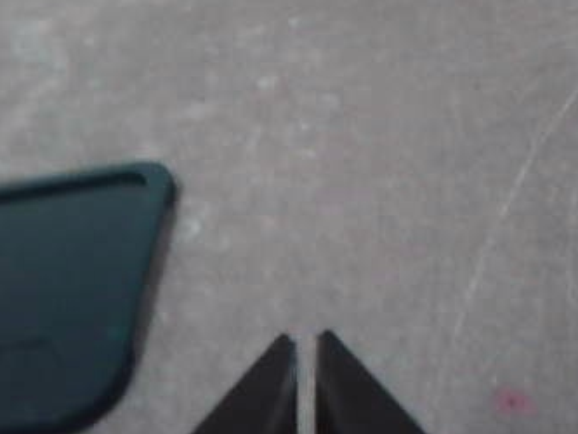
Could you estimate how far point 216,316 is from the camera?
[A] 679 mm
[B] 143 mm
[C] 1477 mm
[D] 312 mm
[D]
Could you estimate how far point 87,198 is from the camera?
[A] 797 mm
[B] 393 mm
[B]
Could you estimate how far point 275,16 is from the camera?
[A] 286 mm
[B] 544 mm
[B]
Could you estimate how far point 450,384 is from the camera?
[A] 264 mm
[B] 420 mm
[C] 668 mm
[A]
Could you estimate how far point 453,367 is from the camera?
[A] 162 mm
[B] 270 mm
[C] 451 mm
[B]
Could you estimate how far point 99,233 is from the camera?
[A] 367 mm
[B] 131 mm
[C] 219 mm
[A]
